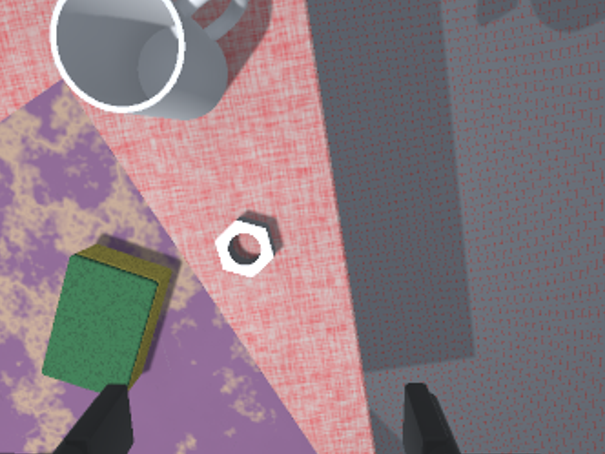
What's the range from the camera to the nut @ x=239, y=261?
A: 23.3 cm
B: 56.0 cm
C: 36.1 cm
C: 36.1 cm
Depth reading at the sponge @ x=104, y=318?
A: 15.8 cm
B: 34.6 cm
B: 34.6 cm
Is point x=432, y=329 or the mug @ x=141, y=42 the nearer one?
A: point x=432, y=329
B: the mug @ x=141, y=42
B: the mug @ x=141, y=42
What distance is point x=296, y=10 from the camera at?
A: 34.1 cm
B: 21.0 cm
A: 34.1 cm
